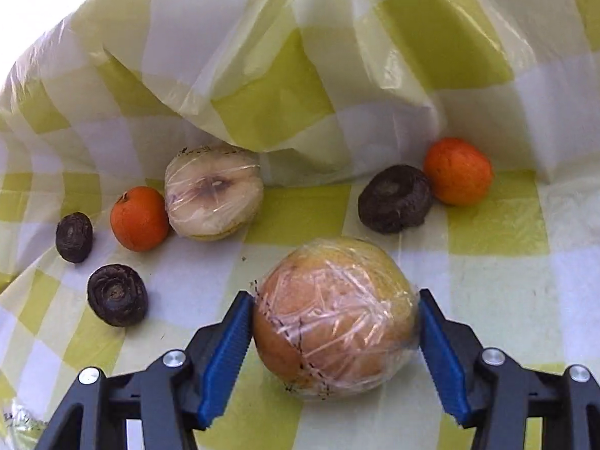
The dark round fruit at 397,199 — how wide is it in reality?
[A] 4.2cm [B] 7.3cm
A
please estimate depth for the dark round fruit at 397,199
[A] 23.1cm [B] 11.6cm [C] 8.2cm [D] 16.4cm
D
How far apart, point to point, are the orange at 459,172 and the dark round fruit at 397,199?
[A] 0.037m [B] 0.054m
A
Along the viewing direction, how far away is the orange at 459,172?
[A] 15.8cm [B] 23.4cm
A
